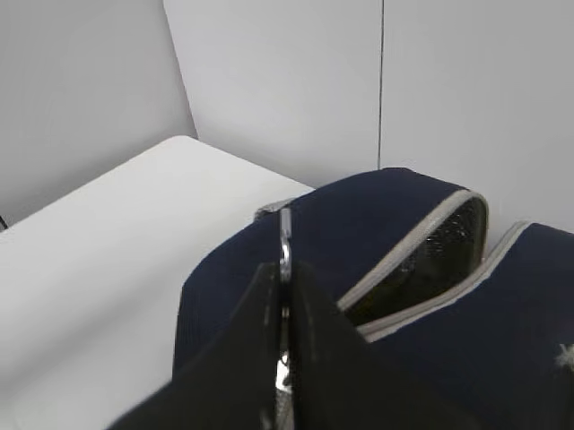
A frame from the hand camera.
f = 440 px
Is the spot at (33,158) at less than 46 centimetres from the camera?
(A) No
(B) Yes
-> A
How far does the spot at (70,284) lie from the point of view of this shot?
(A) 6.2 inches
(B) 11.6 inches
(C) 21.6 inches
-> C
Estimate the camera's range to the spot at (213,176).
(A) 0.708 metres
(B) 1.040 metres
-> A
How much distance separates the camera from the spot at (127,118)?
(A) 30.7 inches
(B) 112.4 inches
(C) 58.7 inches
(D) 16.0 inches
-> A
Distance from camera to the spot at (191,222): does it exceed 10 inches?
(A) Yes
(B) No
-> A
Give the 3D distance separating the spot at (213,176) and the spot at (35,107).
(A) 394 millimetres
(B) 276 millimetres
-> B
